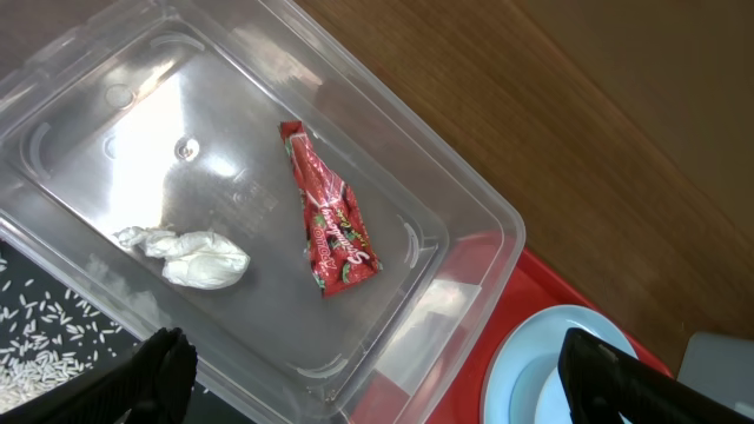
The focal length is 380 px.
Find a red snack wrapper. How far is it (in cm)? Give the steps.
Position in the image: (344, 259)
Endpoints: (291, 123), (353, 286)
Apparent size = √((353 − 291)² + (286 − 123)²) = 174 px
Physical size ≈ 13.5 cm
Distance = focal length × physical size / apparent size = 380 × 13.5 / 174 = 29.5 cm
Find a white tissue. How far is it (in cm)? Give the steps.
Position in the image: (205, 260)
Endpoints: (179, 283), (182, 234)
Apparent size = √((182 − 179)² + (283 − 234)²) = 49 px
Physical size ≈ 3.2 cm
Distance = focal length × physical size / apparent size = 380 × 3.2 / 49 = 24.8 cm
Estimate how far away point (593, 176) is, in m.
0.418
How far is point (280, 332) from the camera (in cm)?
28.4
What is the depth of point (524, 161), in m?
0.391
